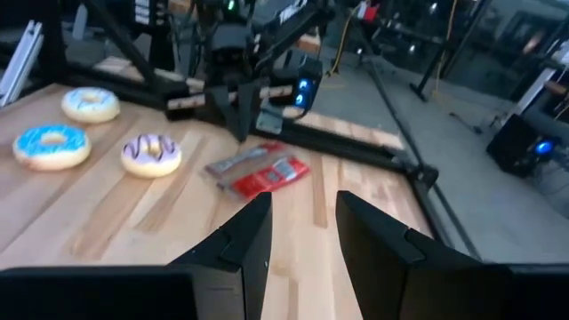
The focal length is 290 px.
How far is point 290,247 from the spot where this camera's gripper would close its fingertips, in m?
0.292

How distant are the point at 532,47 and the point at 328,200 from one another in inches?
207.89

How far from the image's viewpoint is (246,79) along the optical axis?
384 millimetres

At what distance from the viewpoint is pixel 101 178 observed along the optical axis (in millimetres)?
395

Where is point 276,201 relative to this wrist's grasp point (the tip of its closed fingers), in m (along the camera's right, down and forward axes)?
(-0.021, 0.047, 0.339)

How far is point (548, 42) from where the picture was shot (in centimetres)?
401.7

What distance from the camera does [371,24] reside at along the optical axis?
406.3cm

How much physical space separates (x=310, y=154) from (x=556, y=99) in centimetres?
374.2

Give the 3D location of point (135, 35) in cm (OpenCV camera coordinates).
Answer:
(-85.1, -71.7, 165.9)

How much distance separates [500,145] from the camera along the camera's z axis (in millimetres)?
3044

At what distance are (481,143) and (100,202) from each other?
4.006m

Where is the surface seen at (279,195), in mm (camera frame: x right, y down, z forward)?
(-5, 58, 462)

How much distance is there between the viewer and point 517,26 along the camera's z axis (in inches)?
157.52

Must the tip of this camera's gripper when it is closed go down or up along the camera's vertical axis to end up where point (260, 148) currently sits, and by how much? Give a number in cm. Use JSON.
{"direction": "up", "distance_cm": 3.8}

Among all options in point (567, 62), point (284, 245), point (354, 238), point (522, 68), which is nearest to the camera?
point (354, 238)

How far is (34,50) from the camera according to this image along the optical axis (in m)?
0.490

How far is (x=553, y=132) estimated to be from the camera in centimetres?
267.0

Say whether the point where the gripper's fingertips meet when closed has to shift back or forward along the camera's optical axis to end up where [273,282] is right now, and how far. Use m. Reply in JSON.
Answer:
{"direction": "forward", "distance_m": 0.227}

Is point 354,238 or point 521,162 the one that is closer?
point 354,238

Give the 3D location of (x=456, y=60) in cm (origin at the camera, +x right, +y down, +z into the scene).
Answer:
(265.9, -149.9, 437.9)

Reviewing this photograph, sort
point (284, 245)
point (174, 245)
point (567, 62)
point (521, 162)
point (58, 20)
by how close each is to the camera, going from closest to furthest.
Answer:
point (174, 245) < point (284, 245) < point (58, 20) < point (521, 162) < point (567, 62)

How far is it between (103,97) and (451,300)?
584mm

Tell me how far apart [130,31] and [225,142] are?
1.524 meters

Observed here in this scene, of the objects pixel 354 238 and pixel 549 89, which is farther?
pixel 549 89

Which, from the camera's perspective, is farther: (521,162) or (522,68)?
(522,68)

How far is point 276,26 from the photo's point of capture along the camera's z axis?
49.0 centimetres

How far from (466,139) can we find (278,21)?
3609 millimetres
